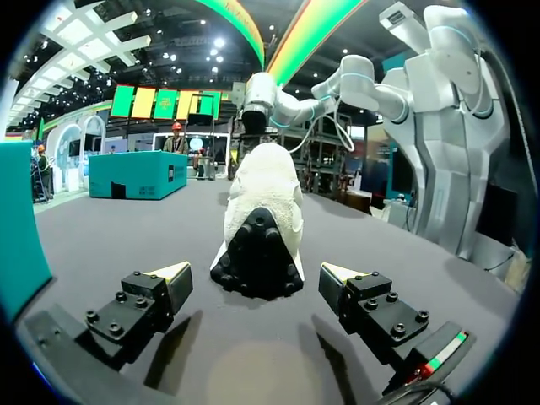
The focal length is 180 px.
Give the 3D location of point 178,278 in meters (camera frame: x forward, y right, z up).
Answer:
(0.080, -0.045, -0.040)

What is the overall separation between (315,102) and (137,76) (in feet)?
20.52

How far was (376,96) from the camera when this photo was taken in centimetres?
43.3

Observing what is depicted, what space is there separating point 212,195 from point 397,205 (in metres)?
1.20

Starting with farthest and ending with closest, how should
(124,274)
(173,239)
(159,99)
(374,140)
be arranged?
(159,99) > (374,140) > (173,239) > (124,274)

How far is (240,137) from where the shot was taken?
0.51 meters

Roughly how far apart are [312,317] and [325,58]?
221.80 inches

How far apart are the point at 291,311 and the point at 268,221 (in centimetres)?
7.7

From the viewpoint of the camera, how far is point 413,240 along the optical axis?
27.7 centimetres

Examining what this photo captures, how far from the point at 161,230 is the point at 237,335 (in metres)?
0.22

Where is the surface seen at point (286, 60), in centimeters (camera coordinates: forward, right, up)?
(392.7, 64.1, 408.4)

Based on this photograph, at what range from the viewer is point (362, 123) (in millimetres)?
3990

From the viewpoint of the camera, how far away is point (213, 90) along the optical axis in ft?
16.25

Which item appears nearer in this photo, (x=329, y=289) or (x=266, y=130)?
(x=329, y=289)

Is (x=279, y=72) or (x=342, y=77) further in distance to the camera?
(x=279, y=72)

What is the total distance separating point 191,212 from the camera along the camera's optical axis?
372 millimetres

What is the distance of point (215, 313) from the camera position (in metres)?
0.11

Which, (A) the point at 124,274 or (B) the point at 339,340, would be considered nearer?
(B) the point at 339,340

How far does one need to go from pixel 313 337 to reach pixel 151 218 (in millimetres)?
339

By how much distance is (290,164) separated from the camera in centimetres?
14.2

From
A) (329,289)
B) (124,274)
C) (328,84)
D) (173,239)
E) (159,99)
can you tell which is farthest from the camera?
(159,99)

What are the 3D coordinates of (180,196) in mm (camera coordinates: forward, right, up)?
(535, -269, 19)

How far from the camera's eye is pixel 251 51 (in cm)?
370.8
